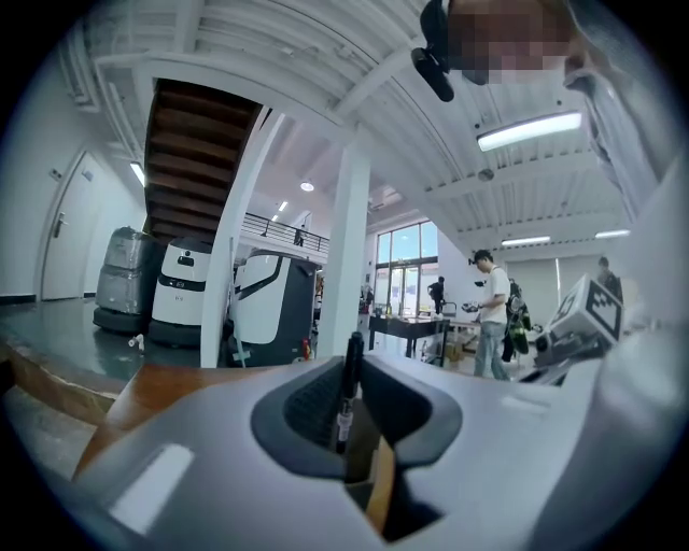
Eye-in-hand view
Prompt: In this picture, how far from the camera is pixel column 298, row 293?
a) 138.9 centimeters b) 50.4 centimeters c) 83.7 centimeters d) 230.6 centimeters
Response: a

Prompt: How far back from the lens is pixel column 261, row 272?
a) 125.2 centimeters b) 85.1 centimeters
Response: a

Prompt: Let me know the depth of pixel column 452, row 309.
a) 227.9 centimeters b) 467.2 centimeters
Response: b

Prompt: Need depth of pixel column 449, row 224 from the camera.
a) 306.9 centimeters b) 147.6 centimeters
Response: a

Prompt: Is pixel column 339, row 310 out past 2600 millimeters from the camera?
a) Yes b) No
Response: b

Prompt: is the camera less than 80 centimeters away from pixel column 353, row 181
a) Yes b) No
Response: b

